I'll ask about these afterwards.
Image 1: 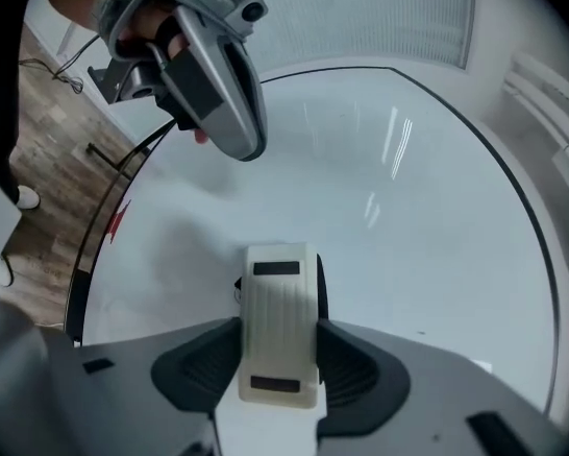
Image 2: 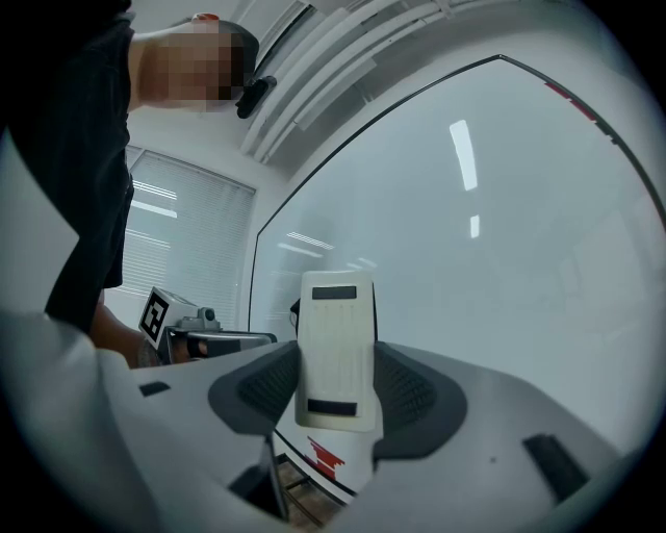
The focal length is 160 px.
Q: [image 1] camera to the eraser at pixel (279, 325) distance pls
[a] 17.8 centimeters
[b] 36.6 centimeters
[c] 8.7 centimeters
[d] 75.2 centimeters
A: c
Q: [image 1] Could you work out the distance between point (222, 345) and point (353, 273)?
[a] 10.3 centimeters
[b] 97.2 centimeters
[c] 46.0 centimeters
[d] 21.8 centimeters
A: a
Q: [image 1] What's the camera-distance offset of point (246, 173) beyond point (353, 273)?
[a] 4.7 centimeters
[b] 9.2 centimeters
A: b
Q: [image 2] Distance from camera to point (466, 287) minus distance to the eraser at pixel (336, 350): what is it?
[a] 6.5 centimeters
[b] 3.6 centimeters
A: a
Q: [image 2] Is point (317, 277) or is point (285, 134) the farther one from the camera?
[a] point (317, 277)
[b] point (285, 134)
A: b
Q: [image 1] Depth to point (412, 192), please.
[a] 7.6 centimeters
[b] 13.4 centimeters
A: b
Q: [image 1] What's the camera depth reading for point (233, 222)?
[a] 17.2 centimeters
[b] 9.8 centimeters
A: a
